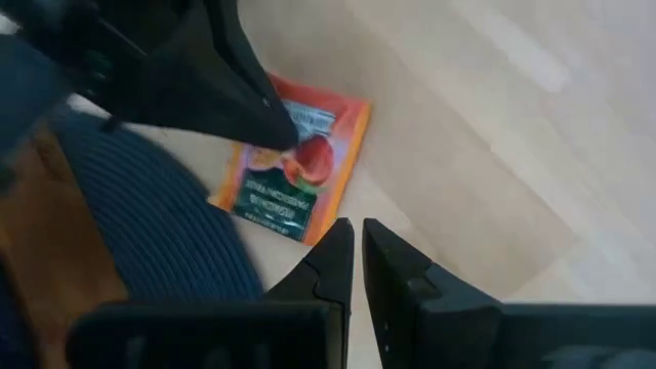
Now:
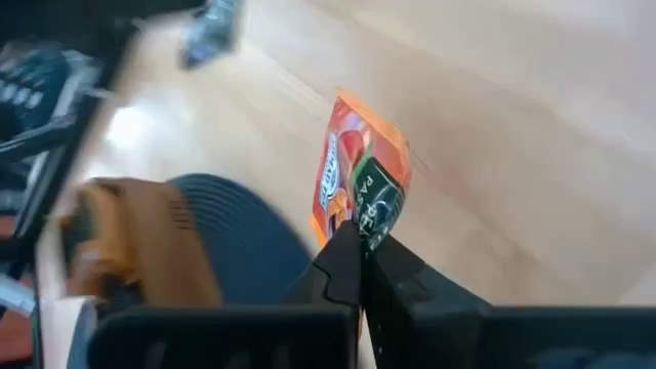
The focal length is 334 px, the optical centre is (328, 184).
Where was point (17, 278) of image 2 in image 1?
out of view
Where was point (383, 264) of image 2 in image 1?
on the gripper
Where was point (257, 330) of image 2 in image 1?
on the gripper
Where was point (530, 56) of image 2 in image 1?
[483, 99]
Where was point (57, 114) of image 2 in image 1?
out of view
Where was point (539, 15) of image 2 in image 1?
[497, 64]
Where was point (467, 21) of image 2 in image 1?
[437, 44]
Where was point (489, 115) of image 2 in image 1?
[440, 142]
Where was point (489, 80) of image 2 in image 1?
[446, 109]
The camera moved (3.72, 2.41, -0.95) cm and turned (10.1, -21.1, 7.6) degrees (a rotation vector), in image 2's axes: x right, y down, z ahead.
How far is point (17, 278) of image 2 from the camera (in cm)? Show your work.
Same point in image 1: out of view, so can't triangulate
Depth by eye ~ 50.6 cm
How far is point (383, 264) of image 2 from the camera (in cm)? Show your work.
Same point in image 1: it moves with the camera, so can't triangulate
Depth by eye ~ 7.5 cm
